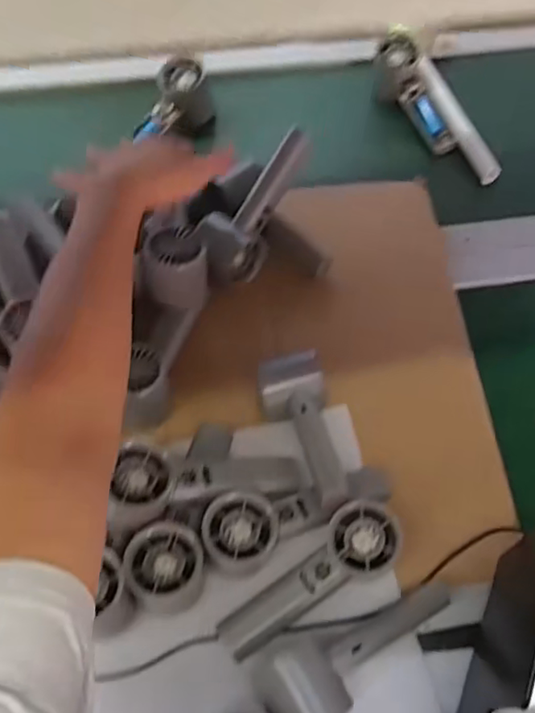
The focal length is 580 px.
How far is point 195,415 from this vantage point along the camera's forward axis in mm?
564

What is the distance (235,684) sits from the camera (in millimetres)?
411

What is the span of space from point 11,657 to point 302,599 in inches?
9.59

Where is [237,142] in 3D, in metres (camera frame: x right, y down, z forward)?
(-0.037, -0.281, 0.822)

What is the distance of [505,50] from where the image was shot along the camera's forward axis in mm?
811

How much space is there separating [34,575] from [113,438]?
3.62 inches

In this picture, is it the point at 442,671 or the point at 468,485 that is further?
the point at 468,485

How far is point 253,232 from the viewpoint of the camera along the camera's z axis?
0.601 meters

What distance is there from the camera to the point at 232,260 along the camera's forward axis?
0.602m

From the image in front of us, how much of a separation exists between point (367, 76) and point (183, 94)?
0.232 m

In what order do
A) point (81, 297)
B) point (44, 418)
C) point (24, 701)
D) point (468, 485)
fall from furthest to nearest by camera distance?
point (468, 485)
point (81, 297)
point (44, 418)
point (24, 701)

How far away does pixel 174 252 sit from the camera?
54.9 cm

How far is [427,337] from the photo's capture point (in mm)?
578

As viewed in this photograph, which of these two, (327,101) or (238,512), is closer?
(238,512)

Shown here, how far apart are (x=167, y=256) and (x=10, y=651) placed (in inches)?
14.91

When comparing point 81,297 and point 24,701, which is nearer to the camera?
point 24,701

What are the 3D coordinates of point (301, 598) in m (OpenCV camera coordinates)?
(0.026, 0.185, 0.428)

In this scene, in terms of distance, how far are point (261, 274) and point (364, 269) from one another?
108 mm

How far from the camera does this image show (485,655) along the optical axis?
426 mm

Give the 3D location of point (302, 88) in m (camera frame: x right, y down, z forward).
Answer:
(0.047, -0.339, 0.791)

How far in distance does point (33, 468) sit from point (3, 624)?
0.281 ft

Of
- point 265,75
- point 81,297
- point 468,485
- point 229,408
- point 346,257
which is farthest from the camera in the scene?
point 265,75

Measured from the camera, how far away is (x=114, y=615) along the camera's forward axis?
1.467ft
